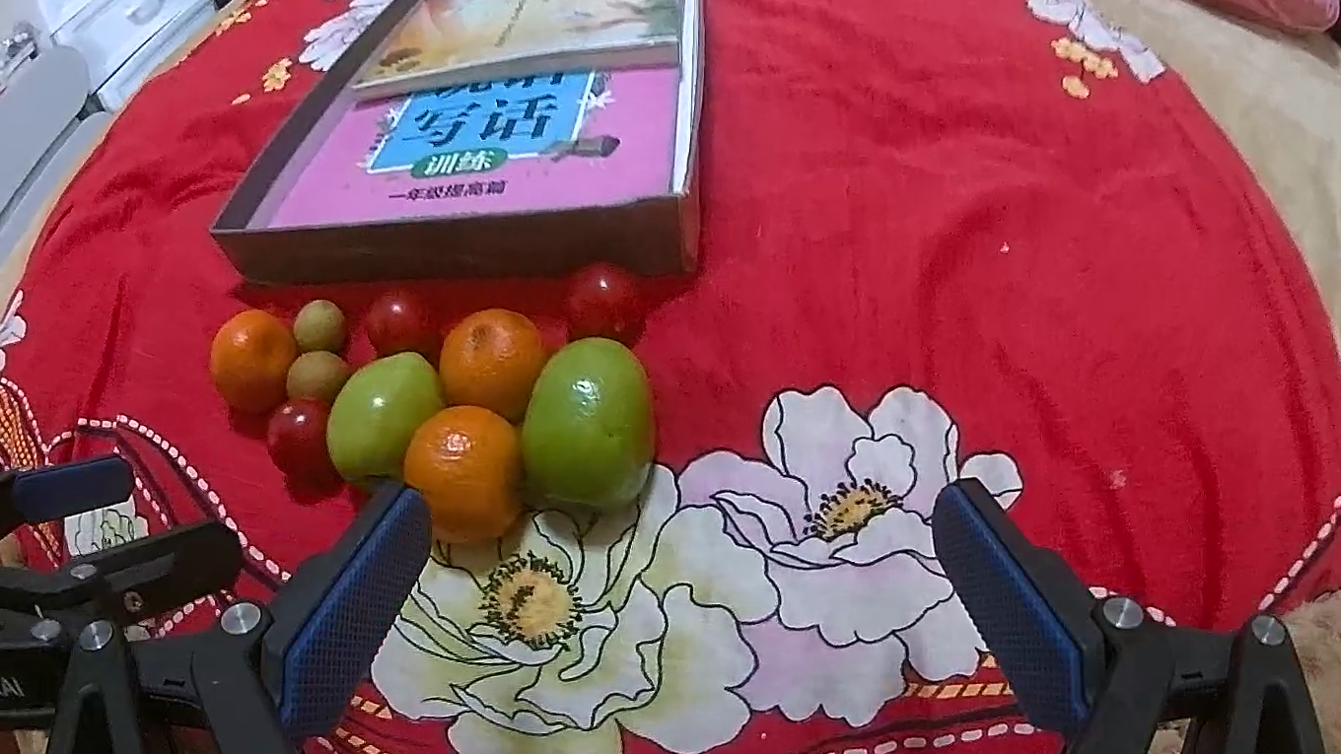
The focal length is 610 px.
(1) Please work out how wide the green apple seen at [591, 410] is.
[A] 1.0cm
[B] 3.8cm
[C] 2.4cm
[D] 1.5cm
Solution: [B]
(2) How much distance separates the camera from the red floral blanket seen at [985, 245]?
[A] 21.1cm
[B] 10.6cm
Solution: [A]
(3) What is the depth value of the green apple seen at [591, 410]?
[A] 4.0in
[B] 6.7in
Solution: [B]
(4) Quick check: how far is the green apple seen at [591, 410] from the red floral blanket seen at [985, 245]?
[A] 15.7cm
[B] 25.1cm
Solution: [A]
